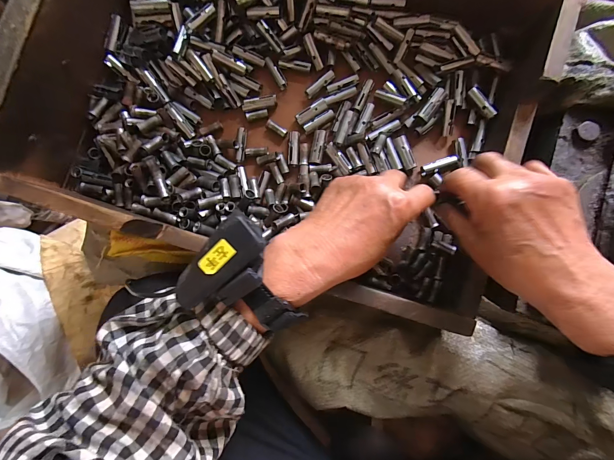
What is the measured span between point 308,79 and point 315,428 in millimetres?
504

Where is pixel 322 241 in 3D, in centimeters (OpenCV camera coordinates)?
(1.2, 0.8, 23.2)

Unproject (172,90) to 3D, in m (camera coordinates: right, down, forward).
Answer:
(-0.149, -0.155, 0.338)

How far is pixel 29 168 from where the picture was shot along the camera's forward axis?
0.294 meters

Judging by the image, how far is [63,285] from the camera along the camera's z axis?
1.616ft

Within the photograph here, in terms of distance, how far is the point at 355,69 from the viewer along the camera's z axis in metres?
0.338

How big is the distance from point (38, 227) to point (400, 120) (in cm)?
86.4

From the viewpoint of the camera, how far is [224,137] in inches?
13.86

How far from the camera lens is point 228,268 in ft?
0.664

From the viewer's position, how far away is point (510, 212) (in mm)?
205

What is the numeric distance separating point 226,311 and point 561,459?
1.222ft

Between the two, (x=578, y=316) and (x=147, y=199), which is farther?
(x=147, y=199)

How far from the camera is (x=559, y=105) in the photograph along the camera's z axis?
0.301 meters

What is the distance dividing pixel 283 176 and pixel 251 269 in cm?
15.7

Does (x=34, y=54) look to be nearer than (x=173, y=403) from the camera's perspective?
No

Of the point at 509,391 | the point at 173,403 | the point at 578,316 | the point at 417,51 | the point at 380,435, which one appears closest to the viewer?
the point at 578,316

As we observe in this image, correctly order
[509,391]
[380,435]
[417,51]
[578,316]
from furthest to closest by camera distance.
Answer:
1. [380,435]
2. [417,51]
3. [509,391]
4. [578,316]

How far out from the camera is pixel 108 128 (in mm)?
325

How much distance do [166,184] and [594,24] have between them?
45.3 centimetres

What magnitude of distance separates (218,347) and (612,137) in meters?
0.395

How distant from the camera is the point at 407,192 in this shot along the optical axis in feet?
0.800

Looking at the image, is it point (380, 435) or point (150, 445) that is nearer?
point (150, 445)

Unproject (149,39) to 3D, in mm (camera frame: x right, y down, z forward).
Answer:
(-167, -202, 322)
